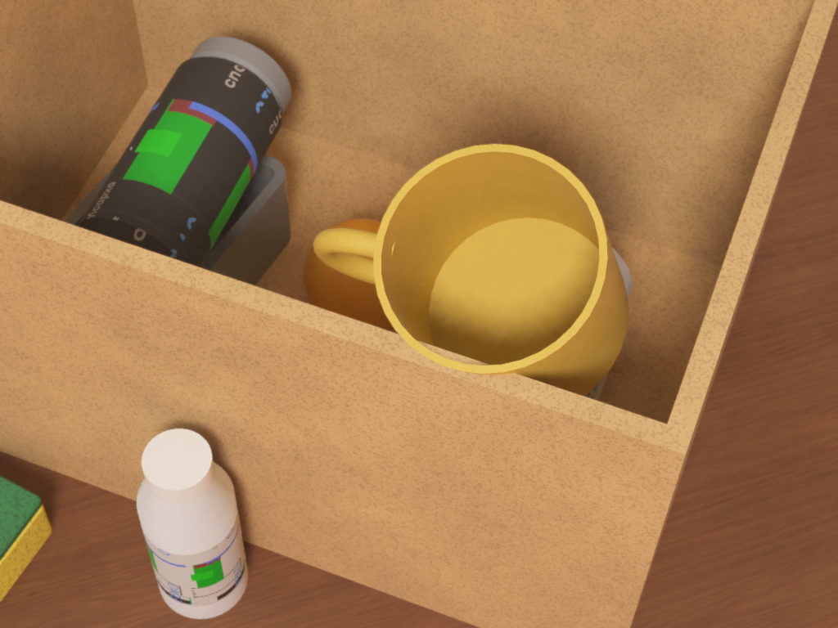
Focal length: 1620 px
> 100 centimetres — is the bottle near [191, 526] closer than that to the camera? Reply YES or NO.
YES
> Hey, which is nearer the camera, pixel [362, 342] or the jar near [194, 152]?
pixel [362, 342]
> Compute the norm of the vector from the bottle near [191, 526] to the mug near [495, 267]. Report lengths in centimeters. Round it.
around 17 centimetres
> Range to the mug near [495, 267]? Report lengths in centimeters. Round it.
around 71 centimetres
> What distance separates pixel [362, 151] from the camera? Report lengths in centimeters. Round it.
around 94 centimetres
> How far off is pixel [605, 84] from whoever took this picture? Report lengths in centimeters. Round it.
around 82 centimetres
